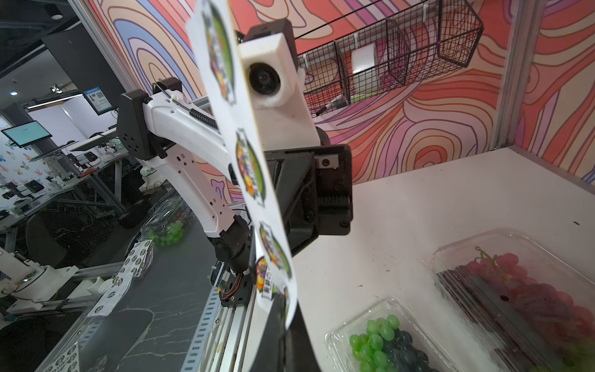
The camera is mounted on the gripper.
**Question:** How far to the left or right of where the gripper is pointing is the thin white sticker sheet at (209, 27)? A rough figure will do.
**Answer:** 1 in left

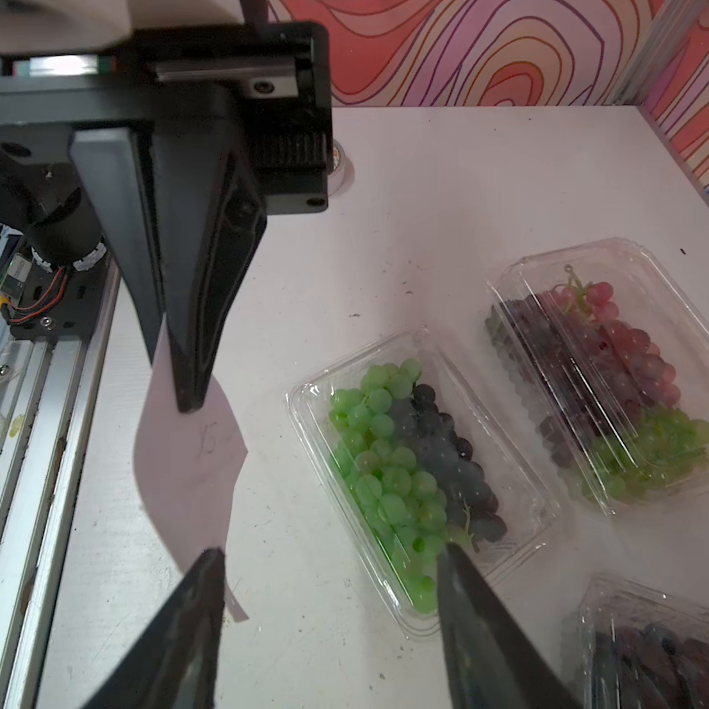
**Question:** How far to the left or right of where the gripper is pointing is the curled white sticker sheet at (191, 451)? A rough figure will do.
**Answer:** 2 in left

